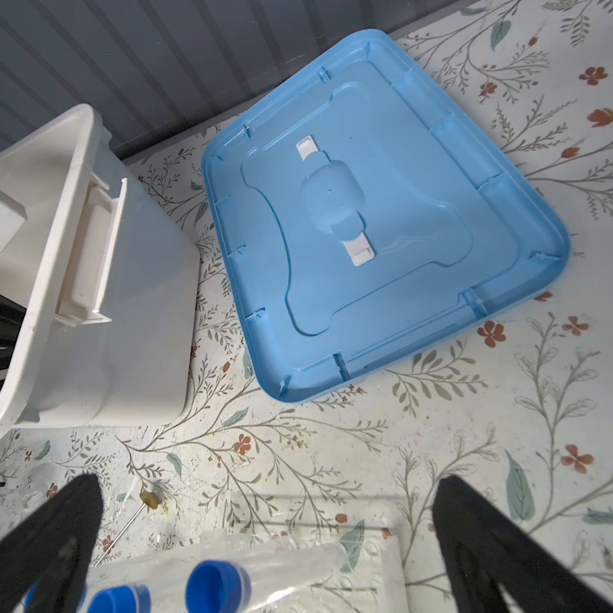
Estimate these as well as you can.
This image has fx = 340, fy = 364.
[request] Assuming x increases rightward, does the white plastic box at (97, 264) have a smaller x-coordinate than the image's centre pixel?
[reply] yes
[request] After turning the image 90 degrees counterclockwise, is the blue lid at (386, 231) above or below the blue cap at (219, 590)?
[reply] above
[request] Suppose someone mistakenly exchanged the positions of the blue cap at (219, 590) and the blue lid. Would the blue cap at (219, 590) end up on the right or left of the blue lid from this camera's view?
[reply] right
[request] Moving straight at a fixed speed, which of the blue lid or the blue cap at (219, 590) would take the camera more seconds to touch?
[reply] the blue lid
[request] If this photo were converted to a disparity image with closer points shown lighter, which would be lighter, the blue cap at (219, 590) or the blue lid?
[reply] the blue cap
